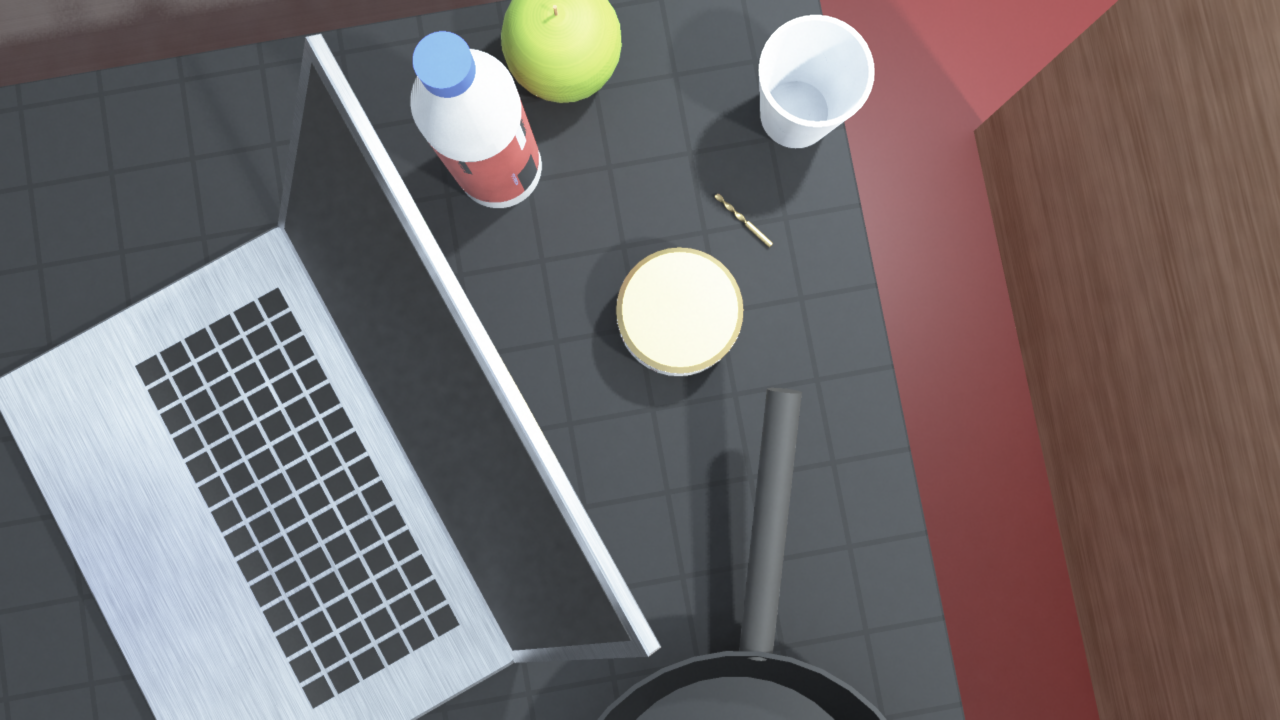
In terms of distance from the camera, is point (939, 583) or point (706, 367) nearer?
point (706, 367)

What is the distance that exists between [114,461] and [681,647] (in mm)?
407

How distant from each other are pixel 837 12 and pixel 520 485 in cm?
104.7

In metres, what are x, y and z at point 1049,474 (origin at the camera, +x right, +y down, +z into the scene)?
(0.559, 0.156, 1.202)

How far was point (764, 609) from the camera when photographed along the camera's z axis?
55.5cm

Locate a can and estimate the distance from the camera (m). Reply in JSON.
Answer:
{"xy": [679, 311], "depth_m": 0.586}

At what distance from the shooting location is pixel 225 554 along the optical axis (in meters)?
0.60

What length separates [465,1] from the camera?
3.441 ft

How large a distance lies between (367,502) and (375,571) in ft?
0.15

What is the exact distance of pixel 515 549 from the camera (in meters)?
0.49

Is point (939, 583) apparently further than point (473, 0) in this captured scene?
Yes

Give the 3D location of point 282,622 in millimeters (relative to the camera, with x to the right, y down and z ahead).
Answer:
(-240, 176, 591)

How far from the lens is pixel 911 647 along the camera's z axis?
0.60 m

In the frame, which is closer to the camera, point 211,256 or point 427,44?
point 427,44

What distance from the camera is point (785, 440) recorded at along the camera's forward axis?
544 millimetres

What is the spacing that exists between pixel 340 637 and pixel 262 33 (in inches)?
30.16

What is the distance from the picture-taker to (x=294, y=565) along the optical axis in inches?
23.39

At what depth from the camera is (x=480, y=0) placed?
1.05 m
